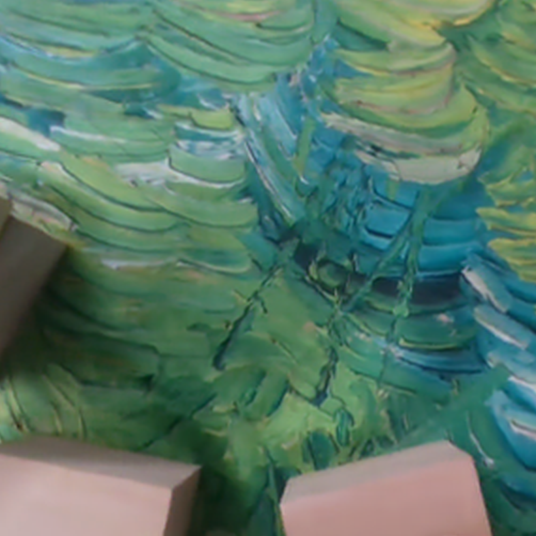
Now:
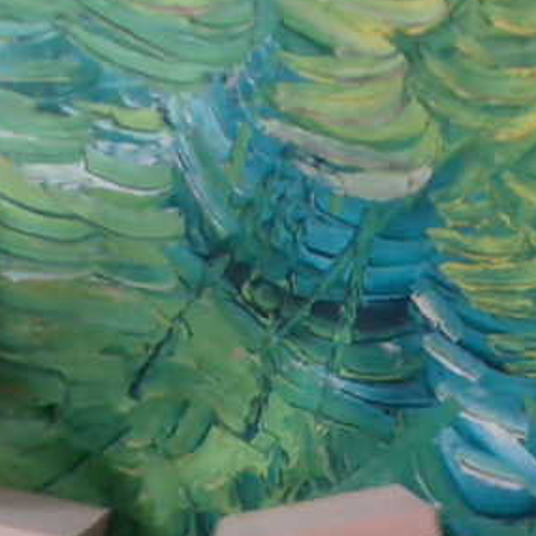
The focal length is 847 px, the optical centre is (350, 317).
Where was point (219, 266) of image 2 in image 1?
[288, 249]
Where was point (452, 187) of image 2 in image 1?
[499, 168]
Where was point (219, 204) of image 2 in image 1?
[287, 192]
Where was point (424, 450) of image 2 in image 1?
[476, 411]
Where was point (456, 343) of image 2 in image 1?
[504, 313]
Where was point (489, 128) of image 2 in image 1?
[534, 111]
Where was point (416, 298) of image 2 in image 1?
[467, 273]
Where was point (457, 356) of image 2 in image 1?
[507, 325]
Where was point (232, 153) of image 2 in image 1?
[297, 145]
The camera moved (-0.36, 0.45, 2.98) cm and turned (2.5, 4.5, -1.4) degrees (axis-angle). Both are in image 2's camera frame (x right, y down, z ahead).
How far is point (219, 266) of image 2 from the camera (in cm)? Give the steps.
Same point in image 1: (288, 249)
Lens distortion: small
Corrected for the turn = (288, 249) rotated by (-2.5, -4.5, 1.4) degrees = (222, 283)
Parallax in y = 283 − 266 = 17 px
Pixels from centre = 283 − 317 = -34 px
Depth = (focal length × move down − pixels from centre × move ahead) / parallax = (847 × 0.45 − (-34) × 2.98) / 17 = (381.15 − (-101.32)) / 17 = 482.47 / 17 = 28.4 cm
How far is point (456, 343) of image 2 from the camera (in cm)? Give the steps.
Same point in image 1: (504, 313)
Lens distortion: small
Corrected for the turn = (504, 313) rotated by (-2.5, -4.5, 1.4) degrees = (436, 353)
Parallax in x = 436 − 456 = -20 px
Pixels from centre = 436 − 350 = 86 px
Depth = (focal length × move right − pixels from centre × move ahead) / parallax = (847 × (-0.36) − 86 × 2.98) / (-20) = (-304.92 − 256.28) / (-20) = -561.2 / (-20) = 28.1 cm
